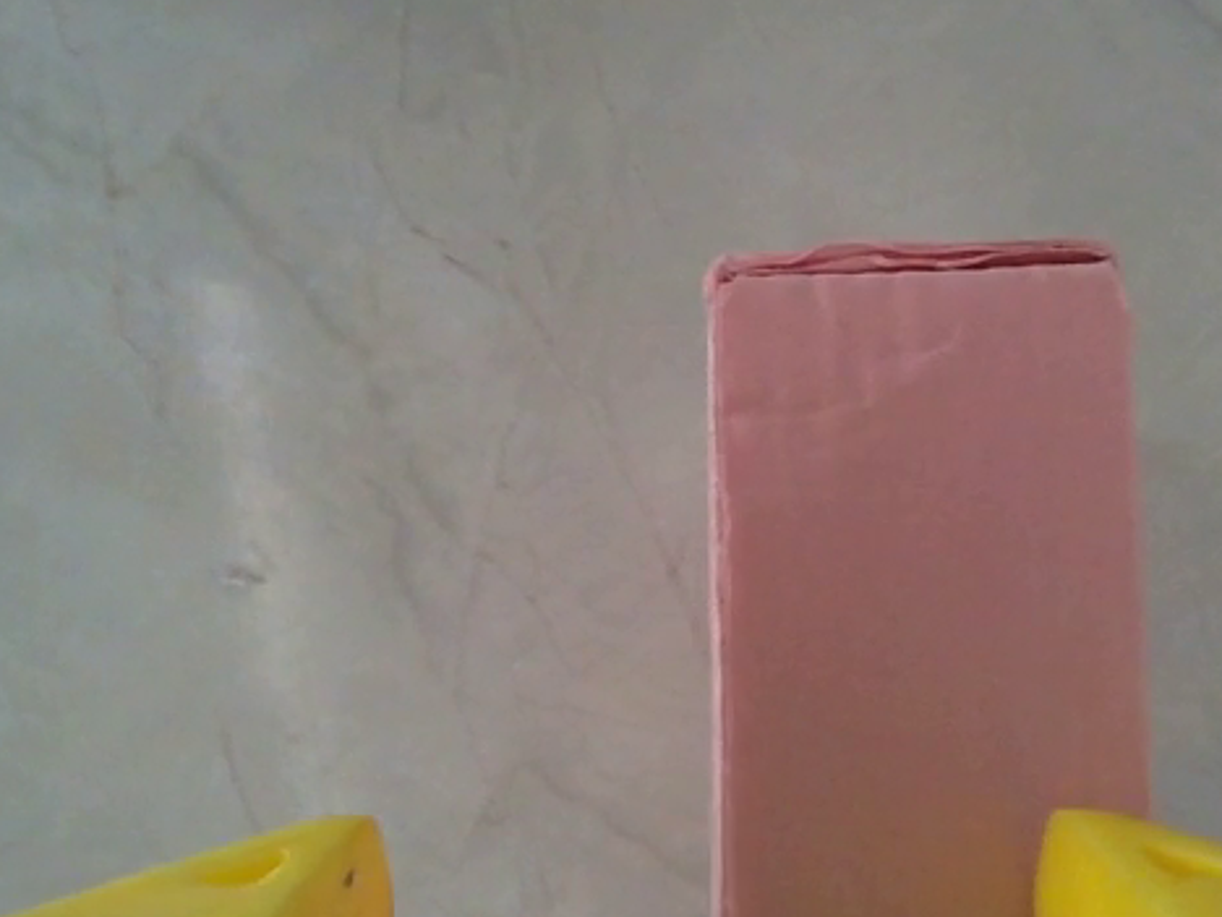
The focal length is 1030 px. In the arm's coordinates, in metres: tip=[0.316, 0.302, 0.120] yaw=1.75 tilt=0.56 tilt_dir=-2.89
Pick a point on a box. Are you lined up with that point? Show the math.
Box: pixel (930, 638)
Spot straight below the gripper: (712, 865)
Error right in the picture ≈ 0.021 m
Error up in the picture ≈ 0.020 m
Picture right, in the arm's axes = (cos(yaw), sin(yaw)) = (cos(1.75), sin(1.75)) = (-0.178, 0.984)
Picture up, in the arm's axes = (-sin(yaw), cos(yaw)) = (-0.984, -0.178)
Move = error right · picture right + error up · picture up = 0.021 · (-0.178, 0.984) + 0.020 · (-0.984, -0.178) = (-0.023, 0.017) m
Goal = tip + move = (0.316, 0.302) + (-0.023, 0.017) = (0.293, 0.319) m
Distance to move = √((-0.023)² + 0.017²) = 0.029 m
Lined up (within 0.02 m)? 0.029 ≥ 0.02, so no
